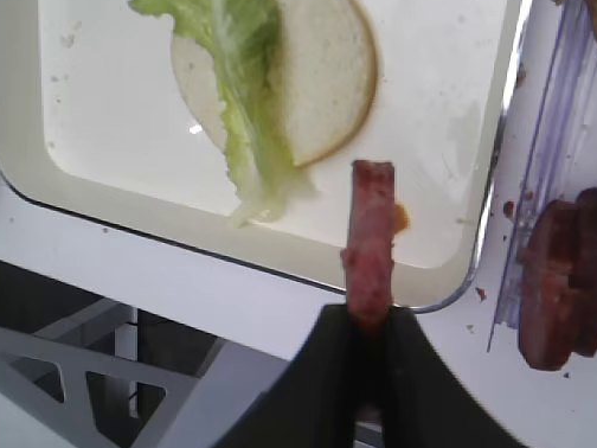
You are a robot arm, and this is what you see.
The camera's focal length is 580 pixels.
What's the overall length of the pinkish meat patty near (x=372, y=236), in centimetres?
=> Best guess, 3.6 centimeters.
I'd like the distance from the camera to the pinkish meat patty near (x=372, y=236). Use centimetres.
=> Close to 11.7 centimeters.
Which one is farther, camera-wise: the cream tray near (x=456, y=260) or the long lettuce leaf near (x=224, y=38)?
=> It would be the cream tray.
